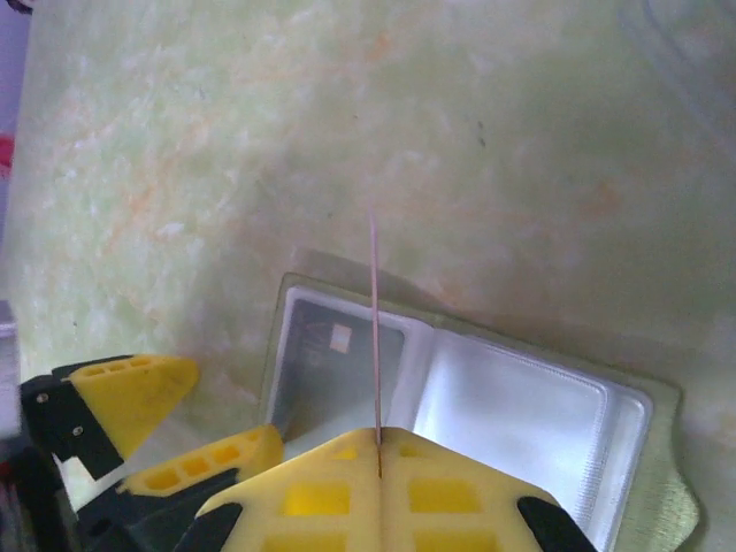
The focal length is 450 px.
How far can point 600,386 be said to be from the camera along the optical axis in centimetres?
14.8

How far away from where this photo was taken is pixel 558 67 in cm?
16.2

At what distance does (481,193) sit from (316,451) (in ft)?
0.413

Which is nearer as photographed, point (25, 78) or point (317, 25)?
point (317, 25)

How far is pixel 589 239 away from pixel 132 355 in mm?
249

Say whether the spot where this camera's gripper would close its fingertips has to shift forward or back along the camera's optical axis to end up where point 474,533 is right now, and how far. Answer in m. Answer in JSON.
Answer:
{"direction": "back", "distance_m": 0.035}

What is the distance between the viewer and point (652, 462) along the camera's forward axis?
13.9 cm

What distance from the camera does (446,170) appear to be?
0.184 metres

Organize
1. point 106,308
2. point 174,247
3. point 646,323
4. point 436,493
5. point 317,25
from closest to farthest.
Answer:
point 436,493 < point 646,323 < point 317,25 < point 174,247 < point 106,308

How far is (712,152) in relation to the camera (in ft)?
0.443

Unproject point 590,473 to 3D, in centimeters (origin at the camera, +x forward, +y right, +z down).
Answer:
(14.7, 7.3, 6.5)

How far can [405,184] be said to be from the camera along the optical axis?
0.195m

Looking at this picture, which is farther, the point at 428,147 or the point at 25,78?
the point at 25,78

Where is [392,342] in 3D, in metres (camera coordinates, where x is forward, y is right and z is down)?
(0.183, 0.009, 0.027)

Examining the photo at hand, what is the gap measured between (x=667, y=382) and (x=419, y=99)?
0.142 meters

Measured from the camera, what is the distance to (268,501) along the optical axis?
0.065 metres

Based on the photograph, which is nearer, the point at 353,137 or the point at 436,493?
the point at 436,493

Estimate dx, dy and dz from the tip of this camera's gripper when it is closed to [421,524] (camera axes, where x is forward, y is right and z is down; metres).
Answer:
(-0.034, 0.005, -0.003)

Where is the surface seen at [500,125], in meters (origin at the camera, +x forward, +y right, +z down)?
(0.172, 0.050, -0.058)

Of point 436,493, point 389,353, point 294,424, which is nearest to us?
point 436,493

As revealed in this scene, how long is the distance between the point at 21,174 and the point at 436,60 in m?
0.450

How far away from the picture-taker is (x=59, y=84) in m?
0.400

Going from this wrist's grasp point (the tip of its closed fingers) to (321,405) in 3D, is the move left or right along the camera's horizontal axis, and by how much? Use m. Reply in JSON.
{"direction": "left", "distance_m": 0.023}

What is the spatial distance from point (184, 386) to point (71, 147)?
257 mm

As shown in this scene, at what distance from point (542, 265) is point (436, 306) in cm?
4.5

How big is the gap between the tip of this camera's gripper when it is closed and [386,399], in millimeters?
96

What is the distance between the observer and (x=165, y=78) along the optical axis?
0.999ft
